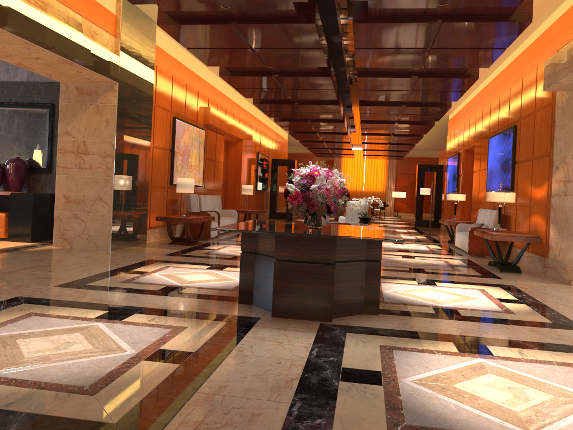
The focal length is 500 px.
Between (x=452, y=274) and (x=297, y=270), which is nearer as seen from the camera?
(x=297, y=270)

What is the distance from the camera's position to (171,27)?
22.5 ft

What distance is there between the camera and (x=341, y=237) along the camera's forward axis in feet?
13.2

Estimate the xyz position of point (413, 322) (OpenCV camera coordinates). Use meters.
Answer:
(1.10, 1.11, 4.30)

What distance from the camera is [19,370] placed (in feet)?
9.16

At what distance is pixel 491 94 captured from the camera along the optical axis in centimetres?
1175

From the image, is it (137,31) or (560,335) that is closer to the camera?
(560,335)

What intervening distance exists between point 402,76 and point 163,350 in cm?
724

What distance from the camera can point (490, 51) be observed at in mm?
7259

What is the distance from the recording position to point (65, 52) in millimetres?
6648

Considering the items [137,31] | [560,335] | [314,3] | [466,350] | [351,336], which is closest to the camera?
[466,350]

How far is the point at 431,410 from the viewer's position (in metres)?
2.52

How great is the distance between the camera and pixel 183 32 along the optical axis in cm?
704

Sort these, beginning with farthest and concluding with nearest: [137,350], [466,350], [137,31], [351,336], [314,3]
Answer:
[137,31] > [314,3] > [351,336] > [466,350] > [137,350]

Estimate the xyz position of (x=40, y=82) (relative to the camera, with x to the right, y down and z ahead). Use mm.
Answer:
(-4688, -2145, 9452)

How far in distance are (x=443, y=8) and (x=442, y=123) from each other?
1459 centimetres

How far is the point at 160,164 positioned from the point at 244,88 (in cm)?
244

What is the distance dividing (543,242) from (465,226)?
3516 mm

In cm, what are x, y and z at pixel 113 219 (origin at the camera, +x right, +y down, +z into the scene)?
(-283, 40, 811)

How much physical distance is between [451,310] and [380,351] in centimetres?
171

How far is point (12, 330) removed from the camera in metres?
3.53

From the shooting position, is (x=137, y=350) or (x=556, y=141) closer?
(x=137, y=350)

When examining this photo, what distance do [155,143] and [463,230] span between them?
7.06 metres
